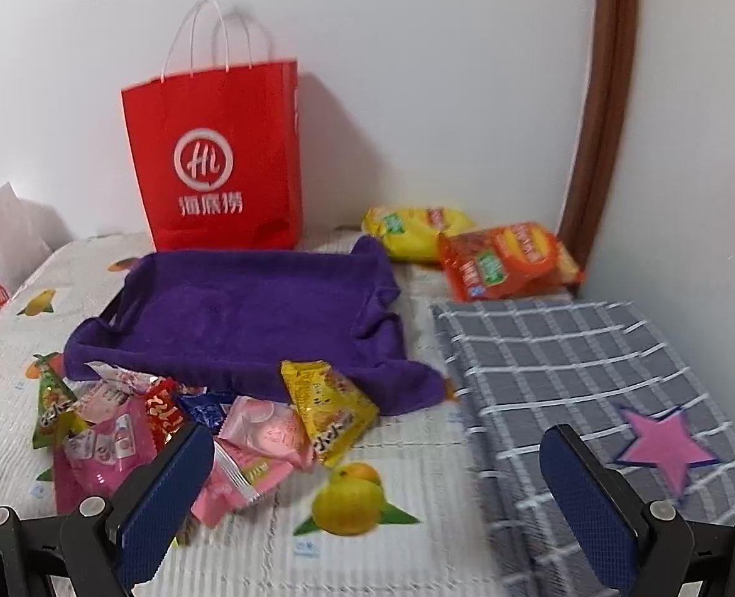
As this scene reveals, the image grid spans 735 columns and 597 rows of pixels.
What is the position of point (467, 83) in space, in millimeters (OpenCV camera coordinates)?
(149, -329, 513)

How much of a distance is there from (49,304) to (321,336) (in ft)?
1.424

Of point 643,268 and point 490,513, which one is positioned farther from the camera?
point 643,268

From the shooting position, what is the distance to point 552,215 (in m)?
0.642

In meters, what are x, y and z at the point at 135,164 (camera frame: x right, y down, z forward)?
(-0.324, -0.191, 0.449)

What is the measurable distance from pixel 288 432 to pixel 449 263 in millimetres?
298

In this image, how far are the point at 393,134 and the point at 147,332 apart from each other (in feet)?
1.464

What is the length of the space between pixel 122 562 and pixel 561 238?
740 mm

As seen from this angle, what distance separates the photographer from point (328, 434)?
0.277 metres

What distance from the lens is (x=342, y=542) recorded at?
22.6 centimetres

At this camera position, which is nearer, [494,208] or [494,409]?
[494,409]

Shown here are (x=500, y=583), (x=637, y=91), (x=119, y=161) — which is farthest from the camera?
(x=119, y=161)

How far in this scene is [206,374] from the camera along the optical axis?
322 millimetres

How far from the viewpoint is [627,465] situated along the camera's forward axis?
235mm

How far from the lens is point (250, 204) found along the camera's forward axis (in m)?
0.497

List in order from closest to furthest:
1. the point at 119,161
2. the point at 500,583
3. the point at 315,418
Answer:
the point at 500,583 < the point at 315,418 < the point at 119,161

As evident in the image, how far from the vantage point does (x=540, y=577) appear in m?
0.177

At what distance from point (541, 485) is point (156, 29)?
0.737 meters

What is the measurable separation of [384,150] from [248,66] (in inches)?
10.10

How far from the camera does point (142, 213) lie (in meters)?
0.612

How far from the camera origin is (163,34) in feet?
1.421

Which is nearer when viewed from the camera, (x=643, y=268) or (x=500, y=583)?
(x=500, y=583)

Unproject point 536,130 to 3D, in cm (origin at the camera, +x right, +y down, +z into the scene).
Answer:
(27.6, -27.9, 55.3)
